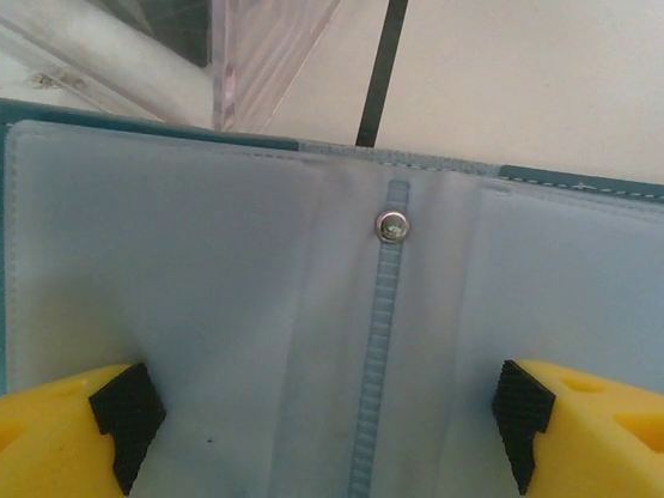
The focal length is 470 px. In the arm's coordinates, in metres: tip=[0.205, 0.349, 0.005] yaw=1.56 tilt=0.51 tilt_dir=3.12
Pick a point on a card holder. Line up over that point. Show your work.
Card holder: pixel (226, 319)
Where the gripper would land: (319, 387)
Error right in the image ≈ -0.019 m
Error up in the image ≈ 0.014 m
Image right, in the arm's axes = (cos(yaw), sin(yaw)) = (cos(1.56), sin(1.56)) = (0.011, 1.000)
Image up, in the arm's axes = (-sin(yaw), cos(yaw)) = (-1.000, 0.011)
Move = error right * image right + error up * image up = -0.019 * (0.011, 1.000) + 0.014 * (-1.000, 0.011) = (-0.014, -0.019) m
Goal = tip + move = (0.205, 0.349) + (-0.014, -0.019) = (0.191, 0.330) m
Distance to move = sqrt((-0.014)^2 + (-0.019)^2) = 0.024 m
Lined up before moving (within 0.02 m)? 0.024 >= 0.02, so no
